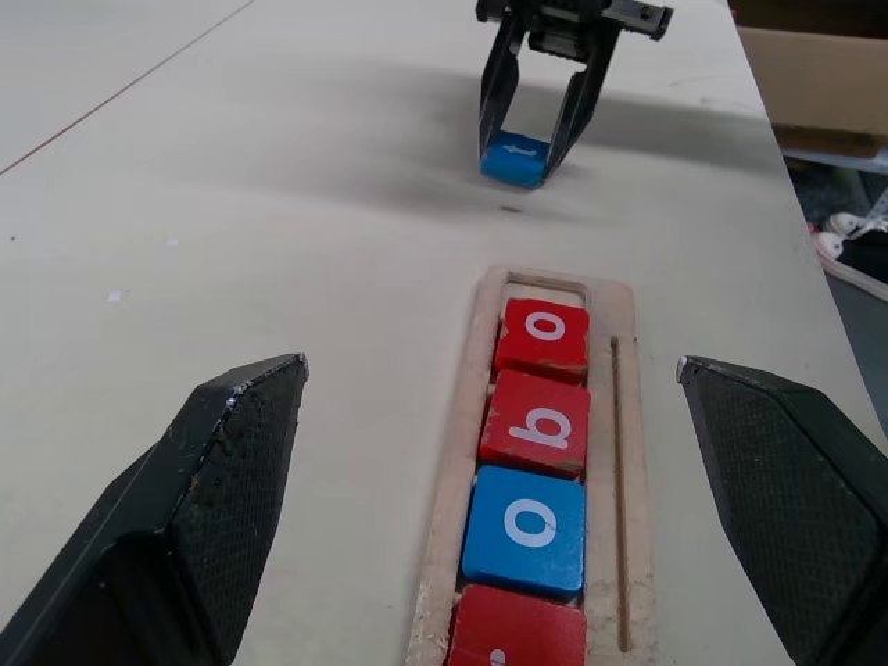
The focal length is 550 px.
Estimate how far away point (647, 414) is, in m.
0.185
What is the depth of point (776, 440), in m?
0.075
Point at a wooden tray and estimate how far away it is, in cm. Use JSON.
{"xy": [458, 459], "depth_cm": 16.4}
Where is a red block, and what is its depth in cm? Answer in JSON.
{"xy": [516, 634], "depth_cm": 12.7}
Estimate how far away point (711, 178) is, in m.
0.295
